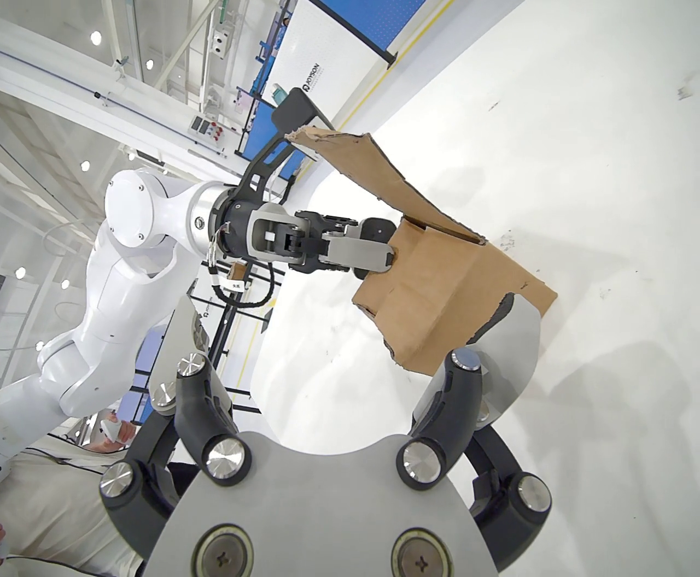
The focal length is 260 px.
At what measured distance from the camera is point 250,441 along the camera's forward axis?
0.203 feet

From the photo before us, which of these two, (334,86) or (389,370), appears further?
(334,86)

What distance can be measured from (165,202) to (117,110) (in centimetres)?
381.8

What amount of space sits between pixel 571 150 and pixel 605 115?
3.1cm

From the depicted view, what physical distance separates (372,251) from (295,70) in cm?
342.5

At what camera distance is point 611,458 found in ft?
0.386

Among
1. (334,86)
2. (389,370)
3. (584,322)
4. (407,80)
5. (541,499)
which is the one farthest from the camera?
(334,86)

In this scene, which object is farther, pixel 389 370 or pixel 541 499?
pixel 389 370

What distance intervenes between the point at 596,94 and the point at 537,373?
0.689 ft

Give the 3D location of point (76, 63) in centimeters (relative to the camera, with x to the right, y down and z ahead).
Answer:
(-271.9, -222.7, 234.7)

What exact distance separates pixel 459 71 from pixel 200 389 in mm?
454

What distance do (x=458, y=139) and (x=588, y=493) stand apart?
32.7cm

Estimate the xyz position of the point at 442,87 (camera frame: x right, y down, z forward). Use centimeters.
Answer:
(14.3, -27.7, 36.3)

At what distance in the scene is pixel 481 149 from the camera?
26.3cm

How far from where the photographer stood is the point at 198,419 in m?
0.068

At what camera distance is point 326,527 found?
0.047 meters

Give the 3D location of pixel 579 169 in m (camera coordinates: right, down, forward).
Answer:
(0.169, -0.079, 0.175)

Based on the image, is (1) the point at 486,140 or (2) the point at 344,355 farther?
(2) the point at 344,355

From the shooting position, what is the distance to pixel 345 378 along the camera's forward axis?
34.6 centimetres

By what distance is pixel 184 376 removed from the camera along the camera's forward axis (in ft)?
0.258

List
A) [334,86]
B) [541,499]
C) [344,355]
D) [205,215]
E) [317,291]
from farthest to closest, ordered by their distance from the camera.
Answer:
[334,86] > [317,291] > [344,355] > [205,215] > [541,499]

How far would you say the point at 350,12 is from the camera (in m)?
2.191

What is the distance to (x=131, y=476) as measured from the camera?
0.203 feet
